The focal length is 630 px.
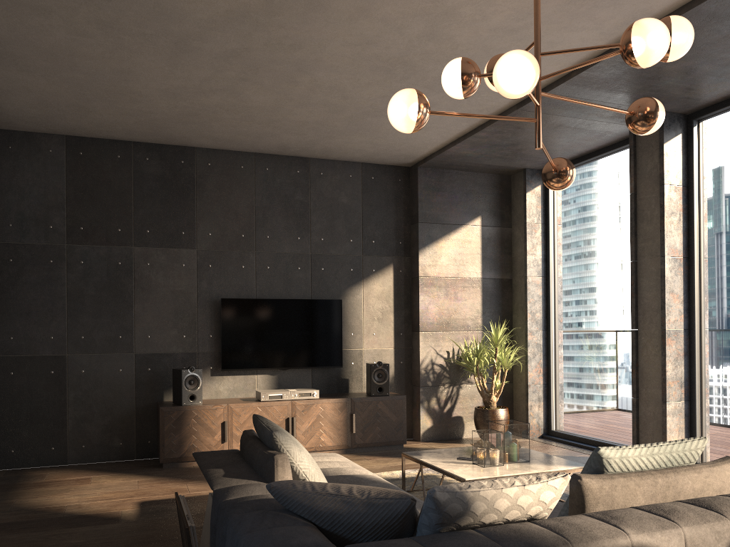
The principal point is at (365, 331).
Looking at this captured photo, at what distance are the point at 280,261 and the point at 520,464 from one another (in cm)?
343

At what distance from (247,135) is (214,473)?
3976 mm

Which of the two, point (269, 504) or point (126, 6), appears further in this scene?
point (126, 6)

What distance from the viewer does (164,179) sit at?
613cm

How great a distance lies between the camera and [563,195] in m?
6.84

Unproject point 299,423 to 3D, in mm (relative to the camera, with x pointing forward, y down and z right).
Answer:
(6054, 888, -634)

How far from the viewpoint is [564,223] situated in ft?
22.4

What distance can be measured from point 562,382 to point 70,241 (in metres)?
5.19

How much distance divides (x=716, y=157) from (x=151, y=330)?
5.18 meters

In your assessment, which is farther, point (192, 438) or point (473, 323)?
point (473, 323)

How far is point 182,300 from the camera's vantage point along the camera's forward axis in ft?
20.3

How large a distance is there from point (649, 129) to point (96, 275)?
482 centimetres

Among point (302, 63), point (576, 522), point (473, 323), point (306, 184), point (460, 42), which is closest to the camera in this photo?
point (576, 522)

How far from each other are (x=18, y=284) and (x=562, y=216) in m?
5.48

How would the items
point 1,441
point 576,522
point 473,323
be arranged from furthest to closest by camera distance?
point 473,323
point 1,441
point 576,522

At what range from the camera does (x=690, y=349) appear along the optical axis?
527 cm

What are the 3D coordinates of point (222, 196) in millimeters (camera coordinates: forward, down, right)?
(6323, -1349, -1428)

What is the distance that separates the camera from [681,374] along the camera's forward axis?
5244 millimetres

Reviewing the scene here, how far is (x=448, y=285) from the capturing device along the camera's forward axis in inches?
276

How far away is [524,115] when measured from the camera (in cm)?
528

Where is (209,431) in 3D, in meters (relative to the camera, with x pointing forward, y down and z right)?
(5.76, 0.92, -1.42)

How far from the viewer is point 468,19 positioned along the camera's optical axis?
3.74 m

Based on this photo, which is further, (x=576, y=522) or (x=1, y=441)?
(x=1, y=441)
